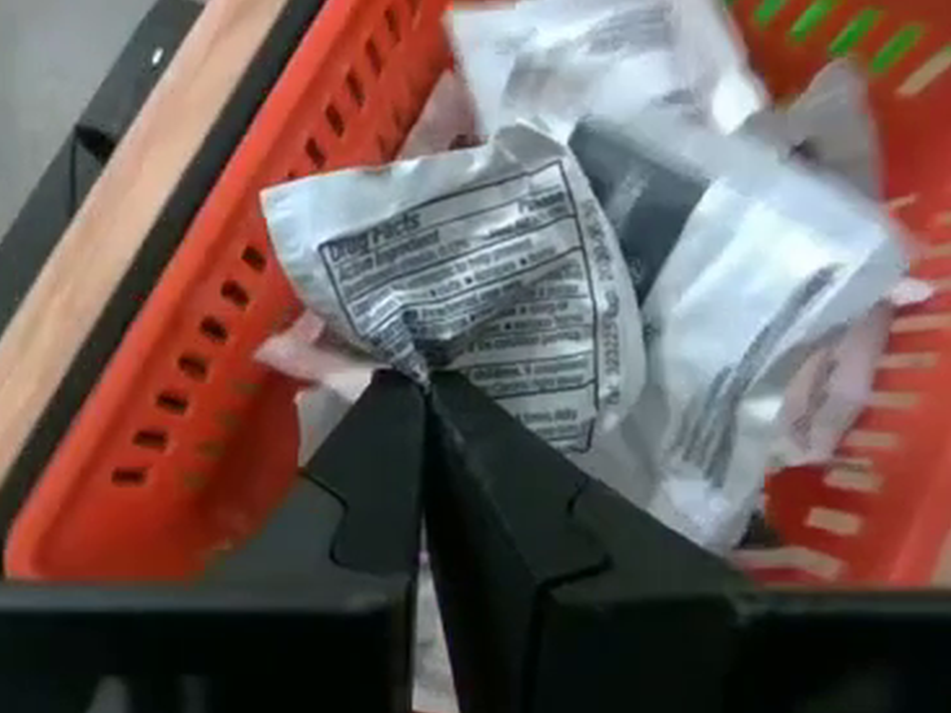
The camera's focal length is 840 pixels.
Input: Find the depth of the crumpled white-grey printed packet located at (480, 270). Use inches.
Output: 3.9
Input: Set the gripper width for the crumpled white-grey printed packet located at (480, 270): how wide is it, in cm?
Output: 3.2
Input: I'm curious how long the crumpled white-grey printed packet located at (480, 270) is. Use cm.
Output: 4.5
